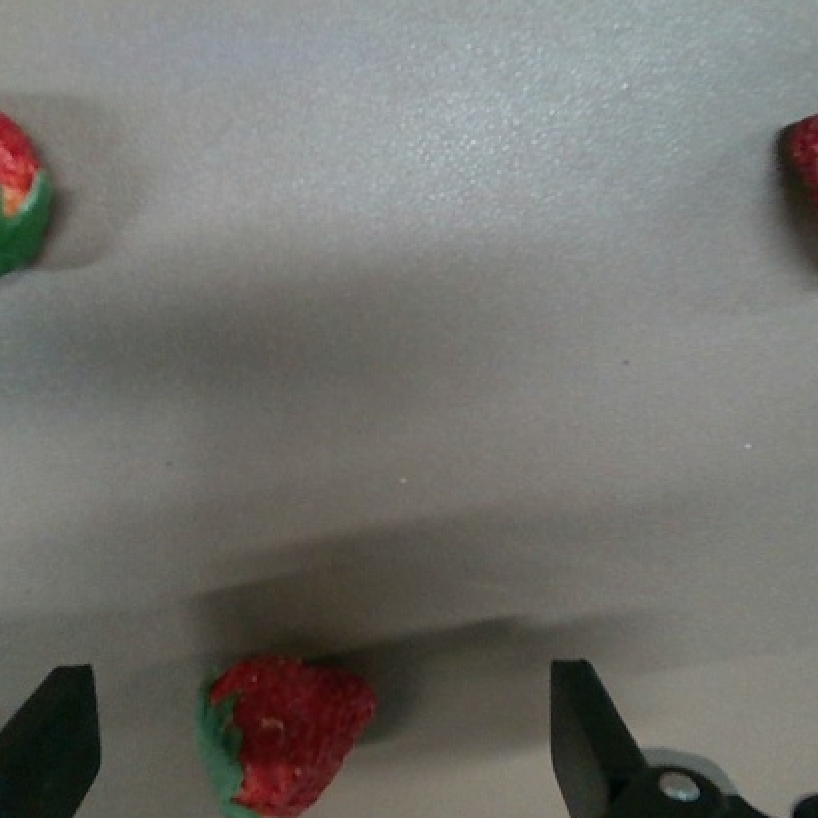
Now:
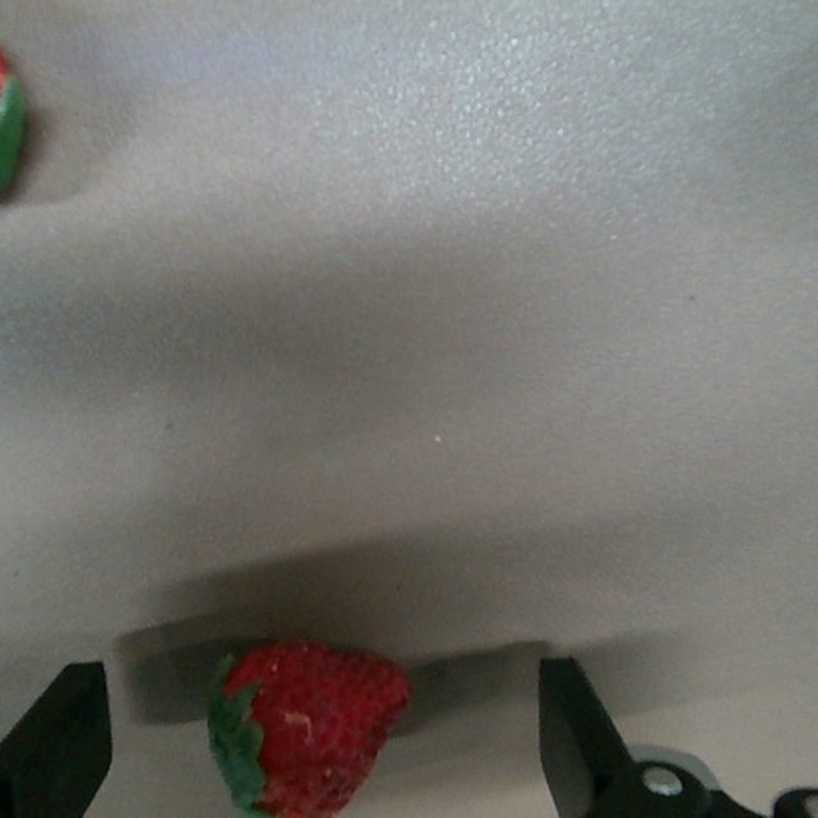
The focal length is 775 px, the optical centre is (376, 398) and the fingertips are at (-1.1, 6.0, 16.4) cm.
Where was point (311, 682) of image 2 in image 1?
[286, 692]
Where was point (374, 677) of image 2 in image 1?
[342, 689]
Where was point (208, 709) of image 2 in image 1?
[196, 710]
